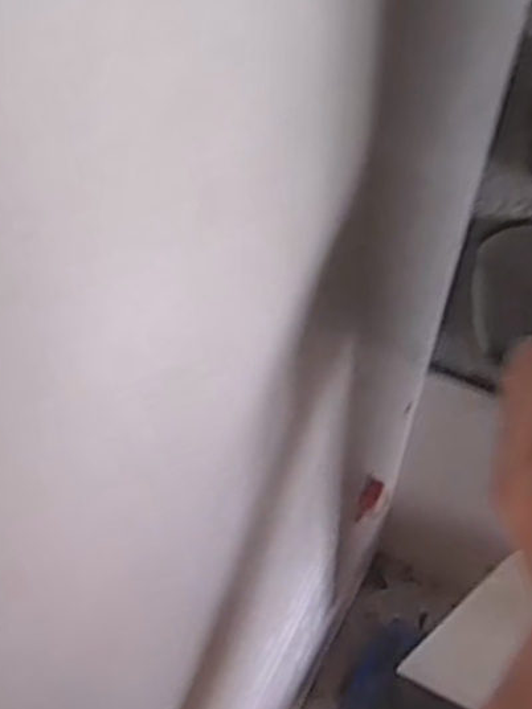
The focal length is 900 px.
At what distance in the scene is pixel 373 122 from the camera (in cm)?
30.7

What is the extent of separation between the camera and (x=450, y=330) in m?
0.846

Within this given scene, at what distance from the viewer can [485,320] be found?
2.541ft

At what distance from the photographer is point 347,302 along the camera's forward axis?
1.348 feet

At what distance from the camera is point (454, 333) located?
0.843m

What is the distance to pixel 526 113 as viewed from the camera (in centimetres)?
58.2

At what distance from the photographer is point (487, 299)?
2.476 ft
